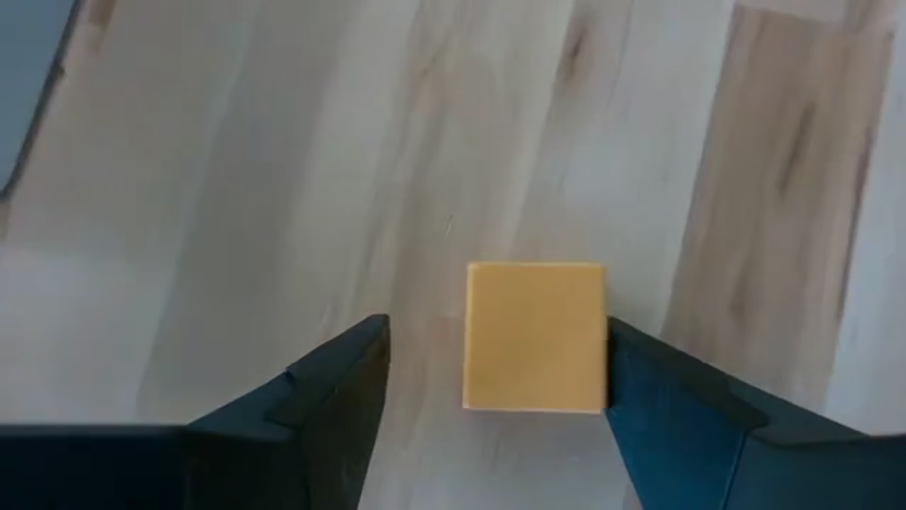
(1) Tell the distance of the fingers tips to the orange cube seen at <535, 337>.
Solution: 0.6 in.
